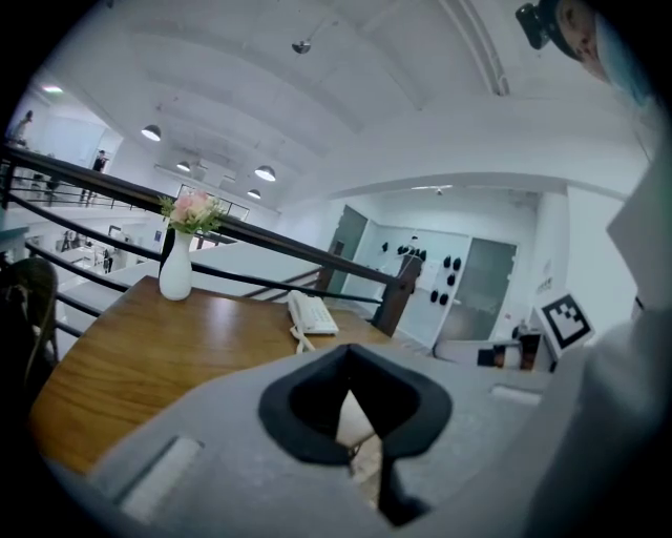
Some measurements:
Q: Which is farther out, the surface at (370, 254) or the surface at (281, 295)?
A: That's the surface at (370, 254).
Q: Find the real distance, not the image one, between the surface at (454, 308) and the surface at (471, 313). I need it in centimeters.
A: It's about 44 centimetres.
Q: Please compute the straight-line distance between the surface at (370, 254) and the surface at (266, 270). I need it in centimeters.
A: Somewhere around 365 centimetres.
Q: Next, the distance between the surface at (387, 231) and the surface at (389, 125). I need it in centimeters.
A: Roughly 305 centimetres in a straight line.
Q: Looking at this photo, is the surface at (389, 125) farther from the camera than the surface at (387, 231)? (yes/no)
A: No
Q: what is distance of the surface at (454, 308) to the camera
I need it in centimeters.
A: It's roughly 334 centimetres from the lens.
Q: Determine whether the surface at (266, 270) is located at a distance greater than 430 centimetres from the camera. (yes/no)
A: No
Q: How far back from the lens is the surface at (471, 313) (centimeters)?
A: Around 303 centimetres.
